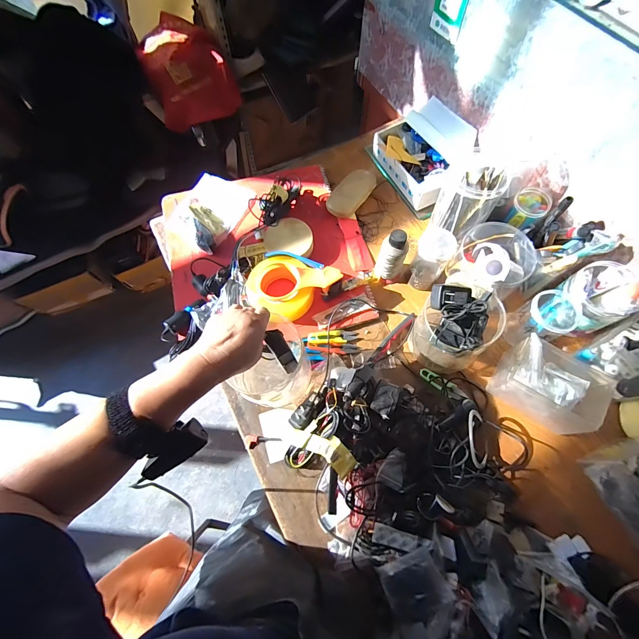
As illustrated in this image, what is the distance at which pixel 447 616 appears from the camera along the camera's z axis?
16.21 inches

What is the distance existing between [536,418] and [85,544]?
1.37 m

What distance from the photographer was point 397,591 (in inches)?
17.04

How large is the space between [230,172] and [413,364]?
1.26 metres

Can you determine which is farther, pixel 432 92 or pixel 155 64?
pixel 155 64

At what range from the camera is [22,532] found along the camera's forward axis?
23.8 cm

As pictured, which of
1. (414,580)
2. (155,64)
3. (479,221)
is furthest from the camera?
(155,64)

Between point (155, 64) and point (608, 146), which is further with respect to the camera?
point (155, 64)

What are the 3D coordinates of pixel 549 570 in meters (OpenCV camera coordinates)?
(0.319, 0.347, 0.444)

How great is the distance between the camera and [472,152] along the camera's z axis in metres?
0.67

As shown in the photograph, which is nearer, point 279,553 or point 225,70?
point 279,553

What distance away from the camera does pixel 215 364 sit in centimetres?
35.9

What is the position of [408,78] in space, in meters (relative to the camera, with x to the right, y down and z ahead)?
(0.216, -0.586, 0.771)

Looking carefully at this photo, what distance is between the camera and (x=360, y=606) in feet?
1.41

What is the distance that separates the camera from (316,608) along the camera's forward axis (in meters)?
0.36

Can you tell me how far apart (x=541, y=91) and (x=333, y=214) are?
0.41m

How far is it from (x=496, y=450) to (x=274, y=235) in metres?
0.56

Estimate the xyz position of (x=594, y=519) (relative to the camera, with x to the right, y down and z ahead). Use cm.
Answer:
(42.8, 31.1, 49.4)

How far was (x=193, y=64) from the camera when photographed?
107.1 cm

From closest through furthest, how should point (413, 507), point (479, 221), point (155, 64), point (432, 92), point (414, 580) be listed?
point (414, 580) < point (413, 507) < point (479, 221) < point (432, 92) < point (155, 64)

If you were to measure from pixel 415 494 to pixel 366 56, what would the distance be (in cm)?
104.1

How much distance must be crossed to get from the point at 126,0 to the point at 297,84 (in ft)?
2.06

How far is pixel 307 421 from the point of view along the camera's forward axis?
1.659 ft
